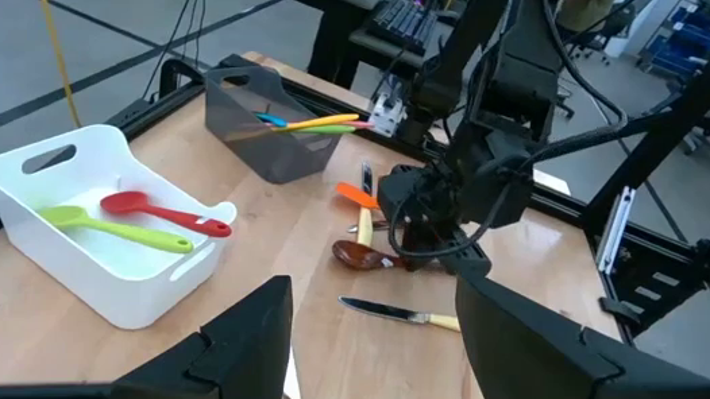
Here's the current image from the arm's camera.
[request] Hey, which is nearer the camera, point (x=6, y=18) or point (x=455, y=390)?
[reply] Point (x=455, y=390).
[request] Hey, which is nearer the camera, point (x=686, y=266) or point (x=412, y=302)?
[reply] Point (x=412, y=302).
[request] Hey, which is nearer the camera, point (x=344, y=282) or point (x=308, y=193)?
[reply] Point (x=344, y=282).
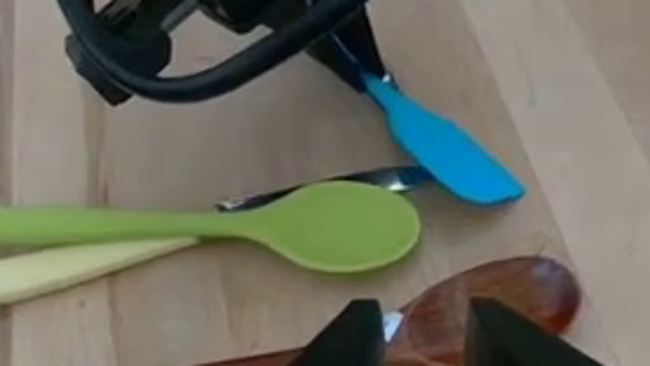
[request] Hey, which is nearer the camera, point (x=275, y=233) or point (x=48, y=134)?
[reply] Point (x=275, y=233).
